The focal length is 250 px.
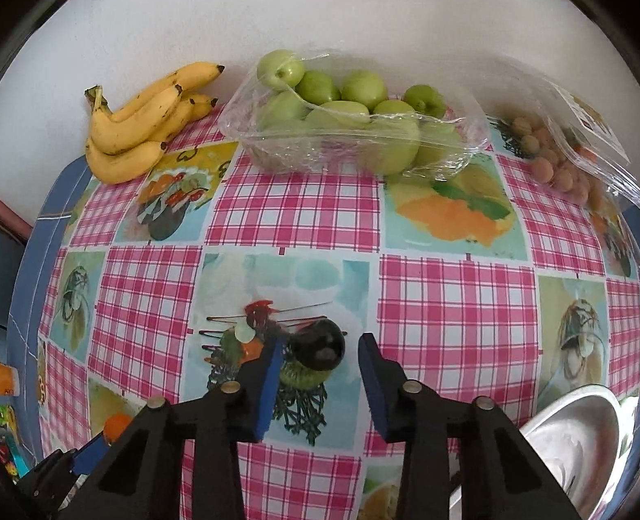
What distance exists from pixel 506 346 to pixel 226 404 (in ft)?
0.534

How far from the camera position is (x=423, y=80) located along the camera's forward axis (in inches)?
7.31

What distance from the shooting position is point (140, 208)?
0.203m

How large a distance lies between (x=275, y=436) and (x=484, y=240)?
7.47 inches

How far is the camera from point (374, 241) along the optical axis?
0.159 meters

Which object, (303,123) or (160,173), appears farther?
(160,173)

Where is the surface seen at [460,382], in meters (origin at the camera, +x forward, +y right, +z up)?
(0.121, 0.085, -0.072)

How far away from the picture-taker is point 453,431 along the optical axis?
59 millimetres

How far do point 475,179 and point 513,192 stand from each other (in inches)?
1.63

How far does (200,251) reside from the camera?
17.2 cm

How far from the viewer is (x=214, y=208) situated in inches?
7.29

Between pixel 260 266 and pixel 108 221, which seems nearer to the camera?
pixel 260 266

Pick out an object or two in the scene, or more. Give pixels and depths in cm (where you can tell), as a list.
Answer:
- metal bowl (572, 436)
- small green fruit (313, 357): 12.1 cm

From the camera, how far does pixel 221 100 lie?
0.251 metres

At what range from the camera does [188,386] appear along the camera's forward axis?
136 mm

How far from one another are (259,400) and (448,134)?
0.169 meters

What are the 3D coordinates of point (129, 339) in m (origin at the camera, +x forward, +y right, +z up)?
(0.152, -0.154, -0.062)

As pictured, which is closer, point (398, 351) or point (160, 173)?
point (398, 351)
